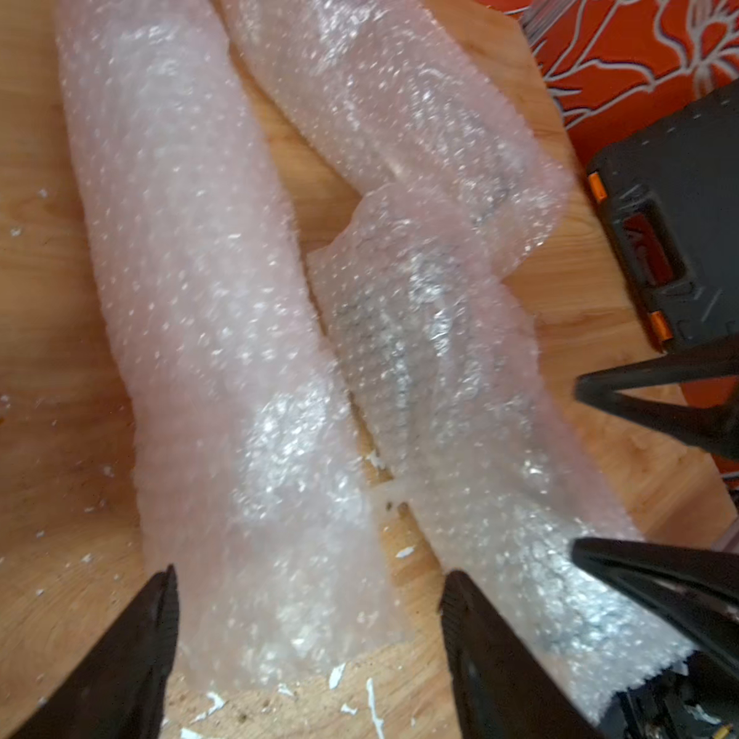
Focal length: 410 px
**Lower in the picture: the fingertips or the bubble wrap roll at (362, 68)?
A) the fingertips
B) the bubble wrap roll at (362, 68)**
A

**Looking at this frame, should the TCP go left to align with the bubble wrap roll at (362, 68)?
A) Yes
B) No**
B

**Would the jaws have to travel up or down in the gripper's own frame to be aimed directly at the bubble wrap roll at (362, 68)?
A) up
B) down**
A

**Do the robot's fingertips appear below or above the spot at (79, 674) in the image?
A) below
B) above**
B

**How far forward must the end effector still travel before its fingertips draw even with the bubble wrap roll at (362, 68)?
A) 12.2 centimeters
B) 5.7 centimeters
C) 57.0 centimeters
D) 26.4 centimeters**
D

